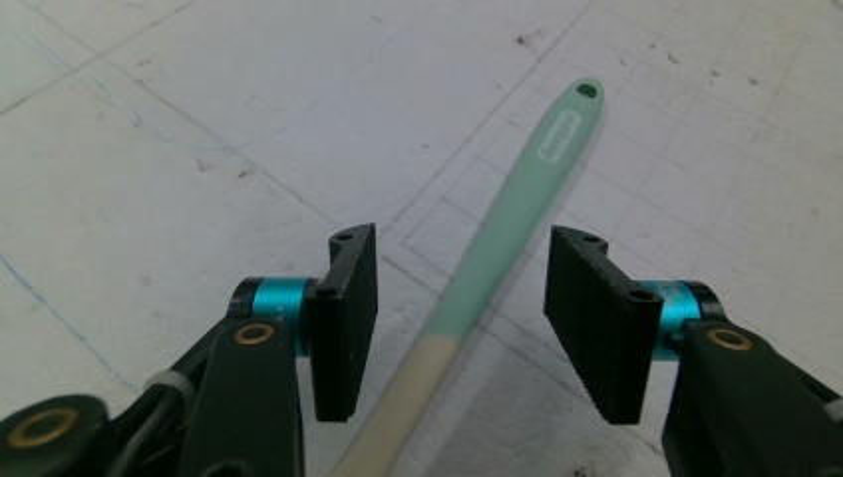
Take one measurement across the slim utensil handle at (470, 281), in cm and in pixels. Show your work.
True size ≈ 1.2 cm
Edge pixels: (454, 272), (493, 295)
Size in the image = √((493 − 454)² + (295 − 272)²) = 45 px
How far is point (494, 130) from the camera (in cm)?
14.5
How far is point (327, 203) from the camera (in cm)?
12.9
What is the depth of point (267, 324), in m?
0.068
